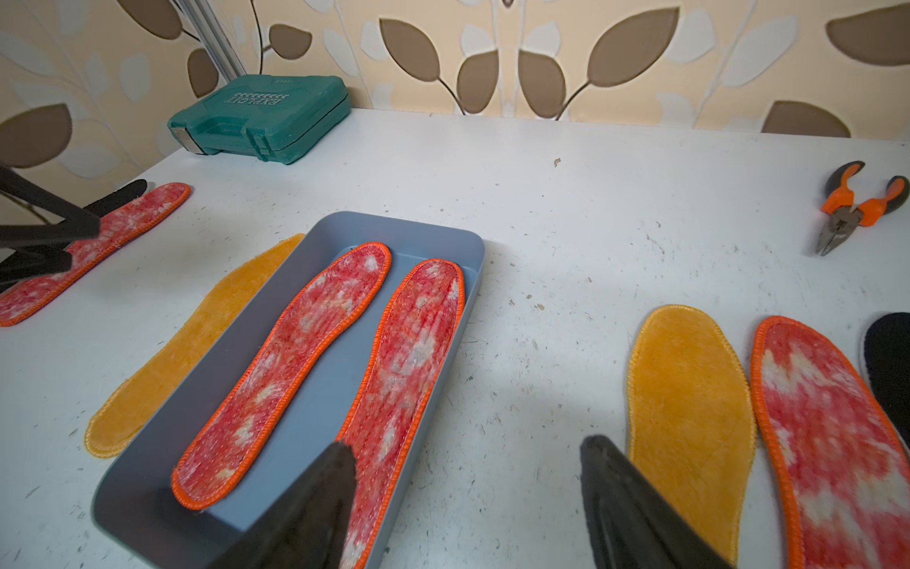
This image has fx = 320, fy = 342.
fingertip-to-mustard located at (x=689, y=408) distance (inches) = 8
